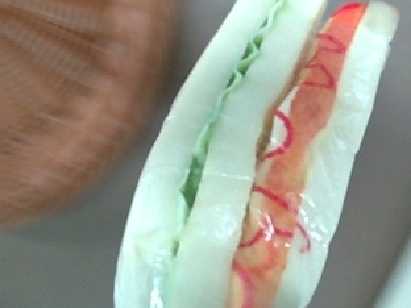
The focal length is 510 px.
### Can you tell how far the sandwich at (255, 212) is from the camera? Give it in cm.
The camera is 11 centimetres from the sandwich at (255, 212).

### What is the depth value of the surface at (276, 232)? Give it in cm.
Close to 11 centimetres.

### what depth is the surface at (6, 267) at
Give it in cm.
Its depth is about 39 centimetres.

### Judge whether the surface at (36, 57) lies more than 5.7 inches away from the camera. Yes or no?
Yes.

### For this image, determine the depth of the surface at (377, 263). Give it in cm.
35 centimetres or so.

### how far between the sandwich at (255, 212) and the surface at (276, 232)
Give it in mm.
6 millimetres or so.

